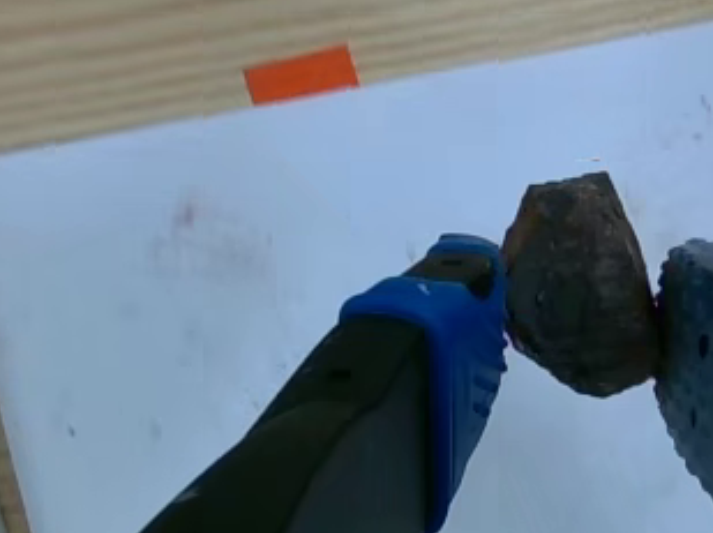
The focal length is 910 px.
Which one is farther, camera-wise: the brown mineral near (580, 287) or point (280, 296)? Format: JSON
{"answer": "point (280, 296)"}
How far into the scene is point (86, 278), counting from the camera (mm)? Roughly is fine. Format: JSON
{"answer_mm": 182}
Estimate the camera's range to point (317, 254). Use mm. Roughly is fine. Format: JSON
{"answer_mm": 179}
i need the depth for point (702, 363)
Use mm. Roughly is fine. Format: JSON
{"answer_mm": 122}
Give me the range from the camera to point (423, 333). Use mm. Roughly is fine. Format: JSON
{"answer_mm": 116}
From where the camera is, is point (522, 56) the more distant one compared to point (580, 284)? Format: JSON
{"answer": true}
